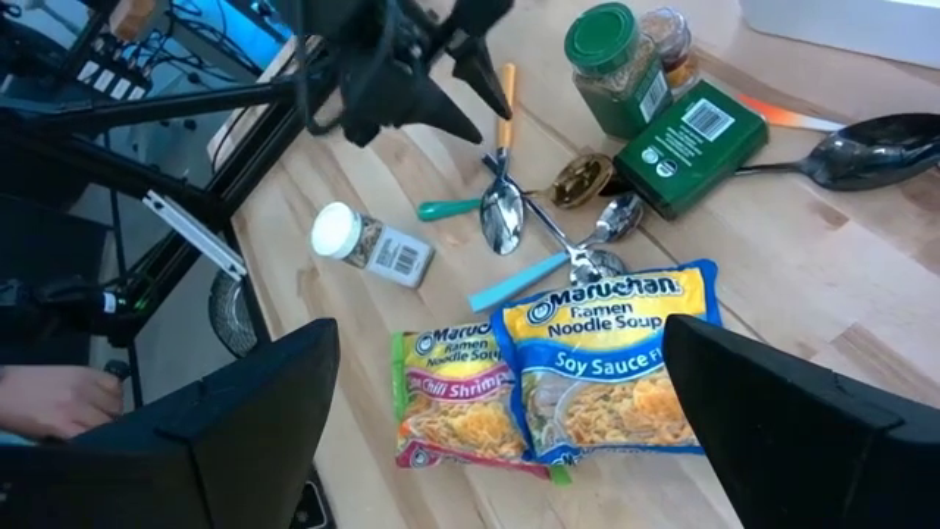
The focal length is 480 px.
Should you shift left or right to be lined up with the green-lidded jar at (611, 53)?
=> Right
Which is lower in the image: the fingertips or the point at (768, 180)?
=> The fingertips
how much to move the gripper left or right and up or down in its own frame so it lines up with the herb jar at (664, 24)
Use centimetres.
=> Right: 12.3 cm / up: 9.3 cm
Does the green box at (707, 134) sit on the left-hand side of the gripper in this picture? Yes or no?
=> No
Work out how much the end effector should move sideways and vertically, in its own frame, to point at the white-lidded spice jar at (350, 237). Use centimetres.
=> Left: 10.1 cm / down: 5.6 cm
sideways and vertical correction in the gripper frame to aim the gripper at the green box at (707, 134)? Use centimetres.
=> Right: 14.5 cm / up: 2.4 cm
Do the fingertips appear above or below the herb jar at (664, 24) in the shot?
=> Below
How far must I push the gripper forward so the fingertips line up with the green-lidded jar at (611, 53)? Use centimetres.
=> 21.3 cm
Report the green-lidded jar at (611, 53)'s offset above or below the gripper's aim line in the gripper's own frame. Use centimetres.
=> Up: 7.2 cm
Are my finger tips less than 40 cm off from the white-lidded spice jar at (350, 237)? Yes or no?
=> Yes
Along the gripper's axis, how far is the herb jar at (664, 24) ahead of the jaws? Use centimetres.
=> 26.4 cm
